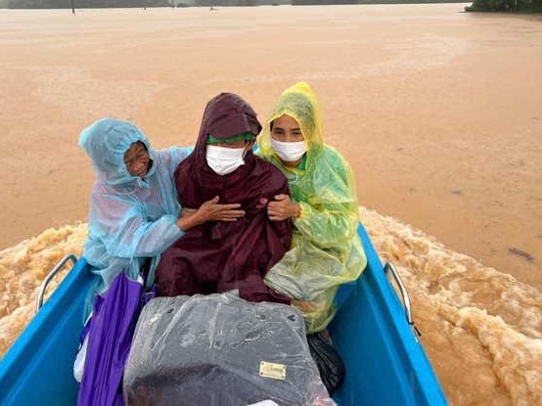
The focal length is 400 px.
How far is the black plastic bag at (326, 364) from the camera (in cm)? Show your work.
Opposite edges: (307, 334), (332, 395)
Real size ≈ 31.0 cm
Size in the image = √((332 - 307)² + (395 - 334)²) = 66 px
Distance = focal length × real size / size in the image = 400 × 31.0 / 66 = 187.9 cm
